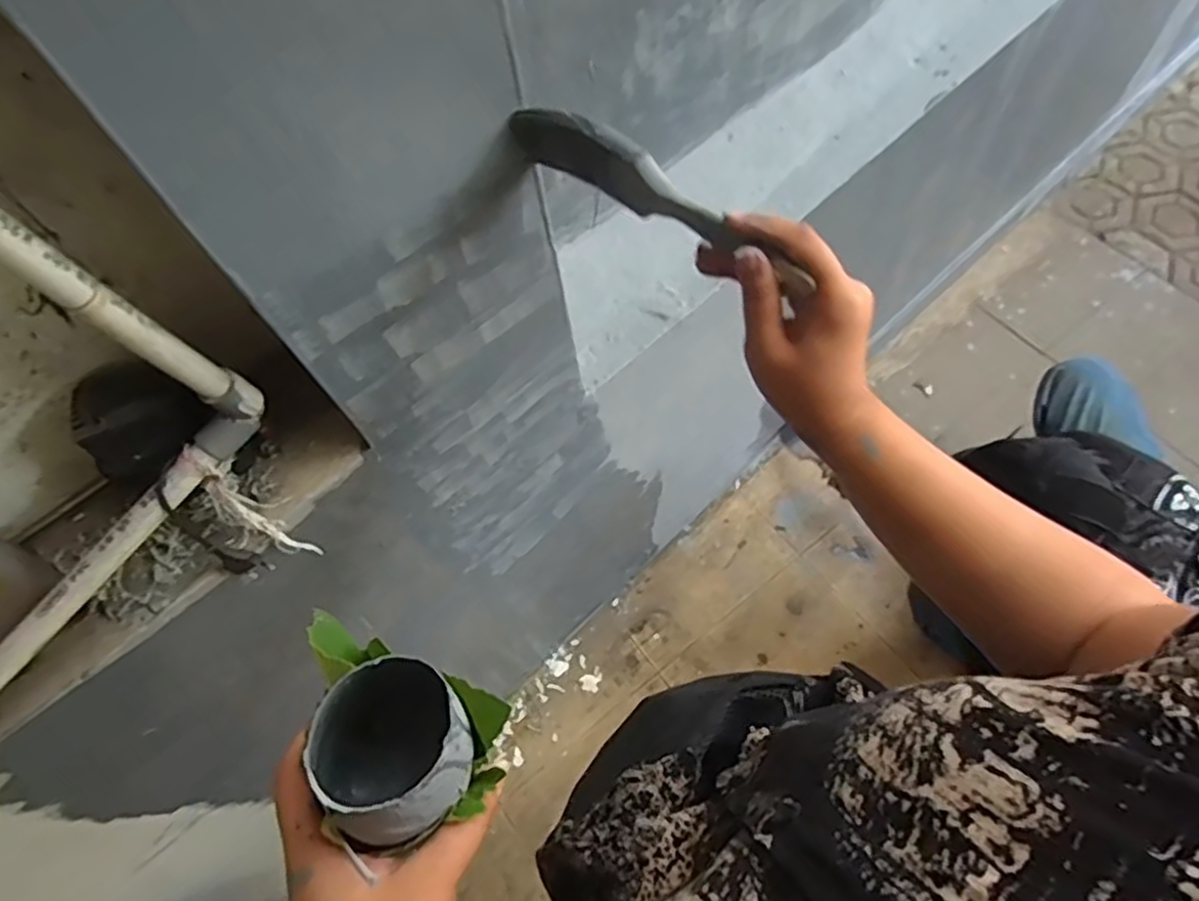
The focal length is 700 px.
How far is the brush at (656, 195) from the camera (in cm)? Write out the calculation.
Opposite edges: (508, 117), (815, 282)
Real size across the view ≈ 21.8 cm
Size in pixels = √((815 − 508)² + (282 − 117)²) = 349 px
Distance = focal length × real size / size in pixels = 700 × 21.8 / 349 = 43.7 cm
